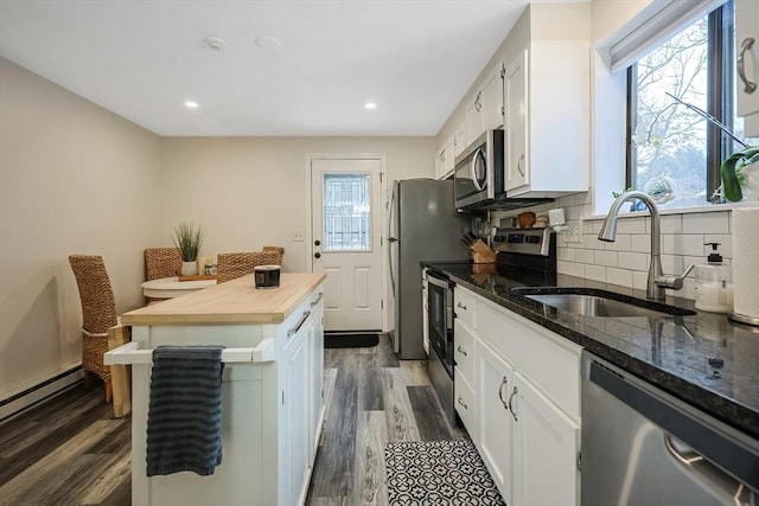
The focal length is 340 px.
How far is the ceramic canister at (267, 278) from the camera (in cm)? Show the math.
Opposite edges: (253, 276), (280, 276)
True size ≈ 11.9 cm
Apparent size = 280 − 253 = 27 px
Distance from the camera = focal length × true size ÷ apparent size = 340 × 11.9 ÷ 27 = 149.9 cm
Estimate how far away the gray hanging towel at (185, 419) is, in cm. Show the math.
Opposite edges: (186, 345), (183, 472)
True size ≈ 35.5 cm
Apparent size = √((186 − 183)² + (472 − 345)²) = 127 px
Distance from the camera = focal length × true size ÷ apparent size = 340 × 35.5 ÷ 127 = 95.0 cm
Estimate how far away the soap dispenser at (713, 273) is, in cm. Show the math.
Opposite edges: (715, 242), (714, 313)
True size ≈ 21.4 cm
Apparent size = √((715 − 714)² + (313 − 242)²) = 71 px
Distance from the camera = focal length × true size ÷ apparent size = 340 × 21.4 ÷ 71 = 102.5 cm
